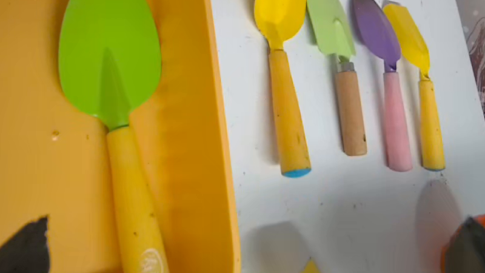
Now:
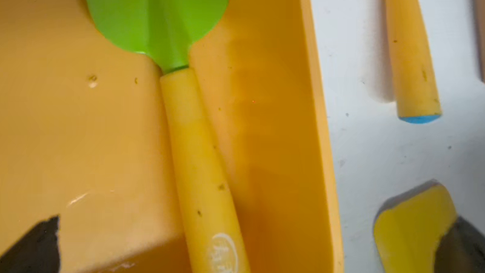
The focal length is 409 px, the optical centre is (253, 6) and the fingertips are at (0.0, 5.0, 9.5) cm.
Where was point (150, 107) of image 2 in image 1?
[98, 157]
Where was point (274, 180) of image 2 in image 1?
[190, 215]
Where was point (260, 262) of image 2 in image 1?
out of view
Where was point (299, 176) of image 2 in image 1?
[210, 207]
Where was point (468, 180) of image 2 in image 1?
[337, 231]
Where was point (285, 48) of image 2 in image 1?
[202, 112]
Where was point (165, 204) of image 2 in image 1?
[105, 239]
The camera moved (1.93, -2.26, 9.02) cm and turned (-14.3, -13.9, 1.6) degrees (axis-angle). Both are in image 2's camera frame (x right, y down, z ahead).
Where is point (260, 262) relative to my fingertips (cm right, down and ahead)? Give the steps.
Match in image 1: out of view, so can't triangulate
Estimated depth ≈ 19.5 cm
Right of the camera ≈ 0.4 cm
Down from the camera ≈ 11.5 cm
Offset = (right, down, depth) - fingertips = (0.4, 11.5, 19.5) - (0.0, 5.0, 9.5) = (0.4, 6.5, 10.0) cm
Between the fingers? no
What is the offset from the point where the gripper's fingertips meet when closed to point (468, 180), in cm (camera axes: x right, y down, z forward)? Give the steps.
Match in image 1: (337, 231)
Lens distortion: small, but non-square pixels can throw off triangulation
Estimated depth ≈ 29.7 cm
Right of the camera ≈ 15.7 cm
Down from the camera ≈ 11.9 cm
Offset = (right, down, depth) - fingertips = (15.7, 11.9, 29.7) - (0.0, 5.0, 9.5) = (15.7, 6.9, 20.2) cm
Between the fingers? no
